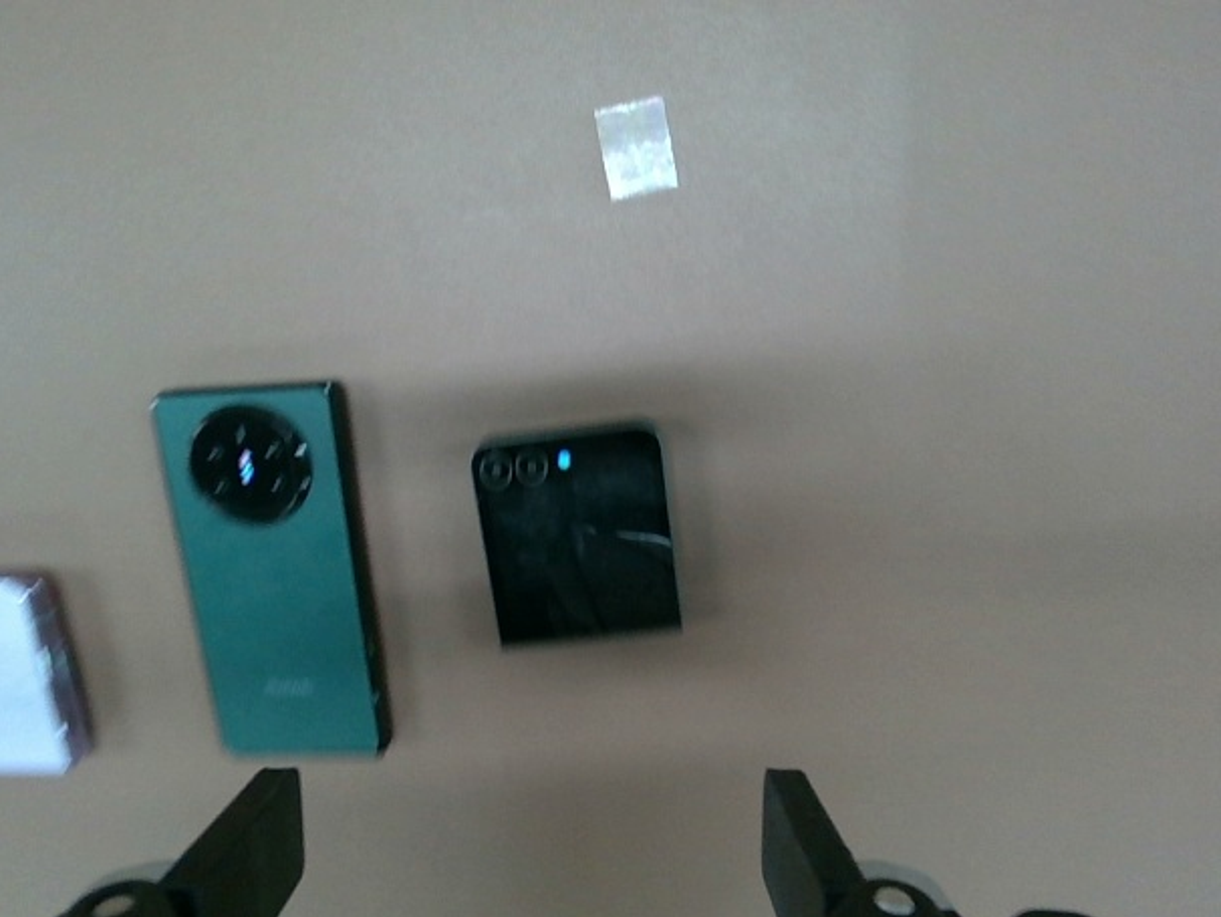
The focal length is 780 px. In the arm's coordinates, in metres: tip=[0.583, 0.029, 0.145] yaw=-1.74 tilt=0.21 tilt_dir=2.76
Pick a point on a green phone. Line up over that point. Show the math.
Green phone: pixel (260, 474)
Where the gripper would land: (571, 550)
Error right in the picture ≈ -0.117 m
Error up in the picture ≈ 0.031 m
Picture right, in the arm's axes = (cos(yaw), sin(yaw)) = (cos(-1.74), sin(-1.74)) = (-0.168, -0.986)
Picture up, in the arm's axes = (-sin(yaw), cos(yaw)) = (0.986, -0.168)
Move = error right · picture right + error up · picture up = -0.117 · (-0.168, -0.986) + 0.031 · (0.986, -0.168) = (0.050, 0.110) m
Goal = tip + move = (0.583, 0.029) + (0.050, 0.110) = (0.633, 0.139) m
Distance to move = √(0.050² + 0.110²) = 0.121 m
Lined up to begin with (within 0.02 m)? 0.121 ≥ 0.02, so no
